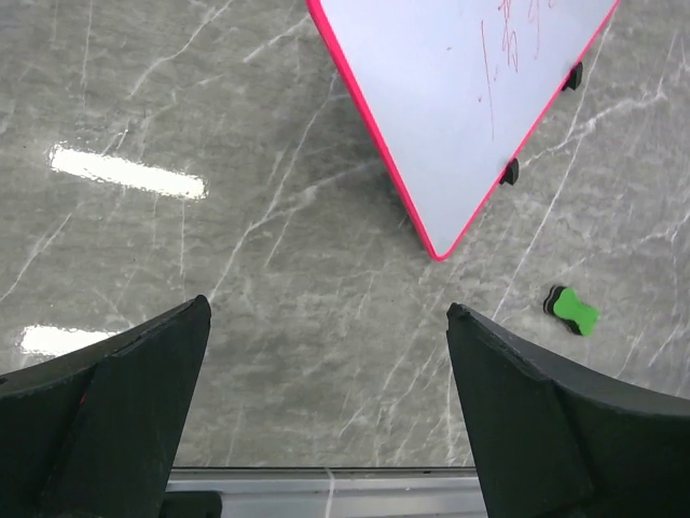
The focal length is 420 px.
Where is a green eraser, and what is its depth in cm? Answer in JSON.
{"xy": [564, 304], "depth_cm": 49.4}
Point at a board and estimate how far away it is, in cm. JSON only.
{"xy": [451, 80], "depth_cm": 31.1}
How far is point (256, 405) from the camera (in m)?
0.391
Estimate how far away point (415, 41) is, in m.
0.266
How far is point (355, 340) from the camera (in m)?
0.423
